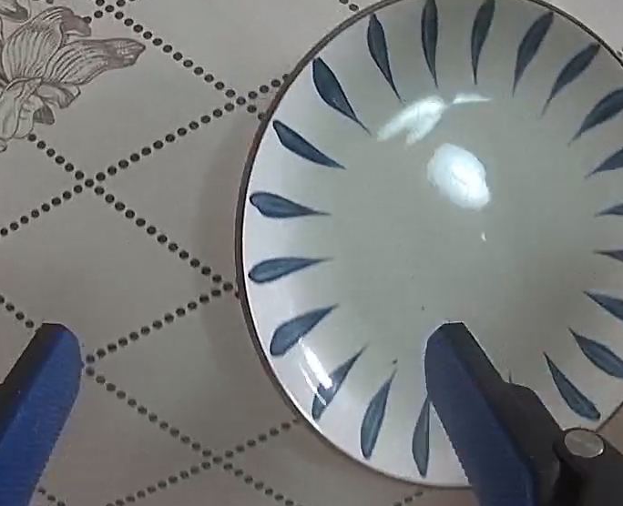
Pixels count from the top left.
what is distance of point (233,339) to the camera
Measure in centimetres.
20.5 cm.
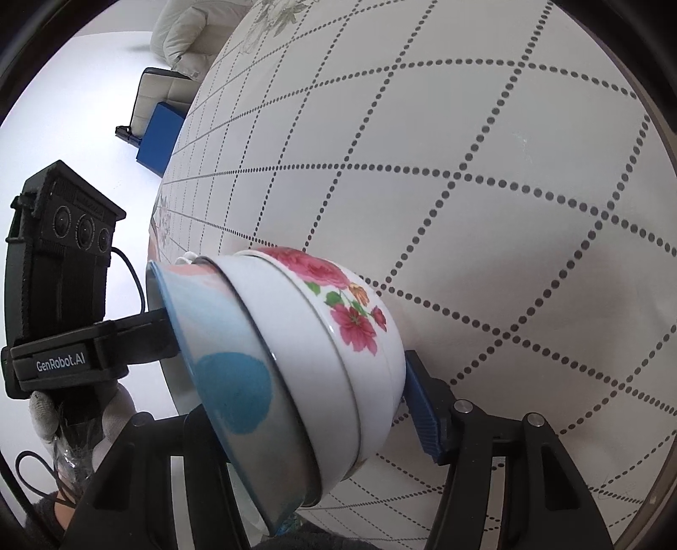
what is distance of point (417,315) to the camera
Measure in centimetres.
11.7 cm.
